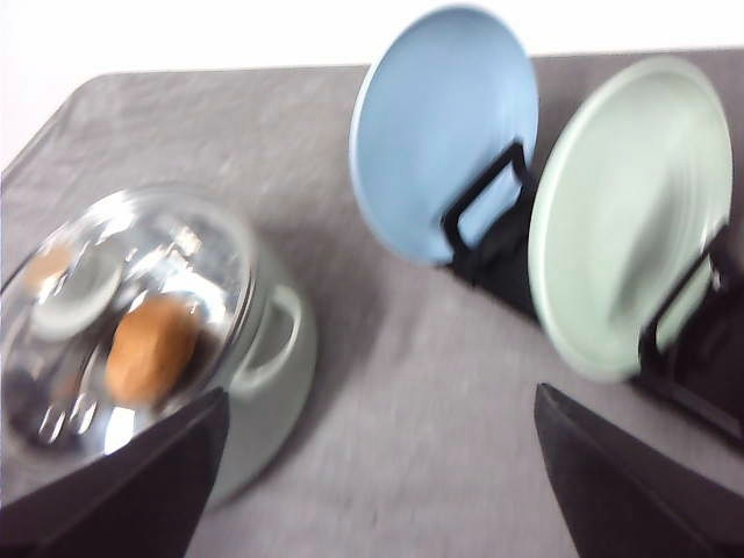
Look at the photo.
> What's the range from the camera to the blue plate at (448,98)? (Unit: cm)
44.1 cm, roughly.
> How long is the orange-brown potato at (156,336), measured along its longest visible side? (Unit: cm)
Approximately 8.9 cm.
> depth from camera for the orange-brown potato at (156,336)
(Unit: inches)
The orange-brown potato at (156,336) sits about 16.6 in away.
